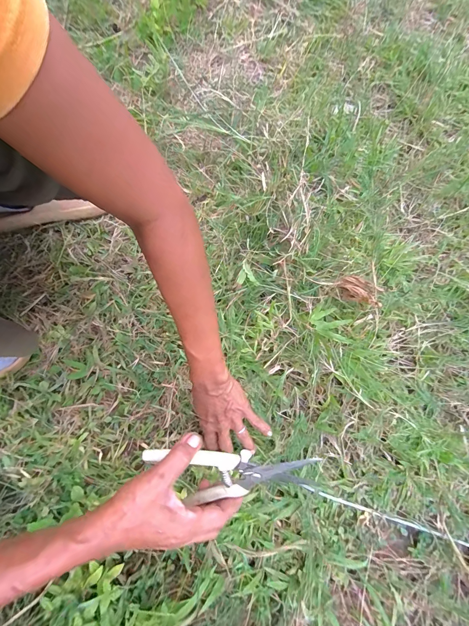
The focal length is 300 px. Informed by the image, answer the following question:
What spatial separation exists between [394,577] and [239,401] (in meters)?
0.36

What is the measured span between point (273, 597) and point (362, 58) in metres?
1.03

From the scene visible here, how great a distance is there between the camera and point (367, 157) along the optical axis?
0.60 metres

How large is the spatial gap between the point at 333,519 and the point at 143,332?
435 mm

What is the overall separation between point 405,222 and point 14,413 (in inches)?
30.88

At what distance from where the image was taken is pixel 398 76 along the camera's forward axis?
2.136ft

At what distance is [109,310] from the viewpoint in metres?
0.54

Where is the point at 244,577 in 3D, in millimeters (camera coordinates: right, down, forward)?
(15, 390, 441)

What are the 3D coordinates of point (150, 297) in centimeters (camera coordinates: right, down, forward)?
(-15.7, -2.9, 55.8)

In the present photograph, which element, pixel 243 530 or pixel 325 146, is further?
pixel 325 146

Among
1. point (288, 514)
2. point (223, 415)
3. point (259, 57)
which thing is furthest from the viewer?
point (259, 57)

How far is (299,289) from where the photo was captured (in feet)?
1.68

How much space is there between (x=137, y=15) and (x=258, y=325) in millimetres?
777

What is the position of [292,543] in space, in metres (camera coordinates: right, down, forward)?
(0.085, 0.340, 0.441)

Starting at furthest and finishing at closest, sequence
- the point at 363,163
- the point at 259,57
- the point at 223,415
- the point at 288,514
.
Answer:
the point at 259,57 → the point at 363,163 → the point at 288,514 → the point at 223,415

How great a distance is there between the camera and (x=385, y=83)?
65.0cm

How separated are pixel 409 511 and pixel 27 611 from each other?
20.95 inches

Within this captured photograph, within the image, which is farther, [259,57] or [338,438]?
[259,57]

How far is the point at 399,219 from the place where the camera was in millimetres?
610

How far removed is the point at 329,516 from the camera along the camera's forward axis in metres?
0.47

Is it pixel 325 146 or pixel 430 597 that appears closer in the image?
pixel 430 597

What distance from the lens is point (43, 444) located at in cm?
46.7

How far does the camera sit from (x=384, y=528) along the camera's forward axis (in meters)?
0.47
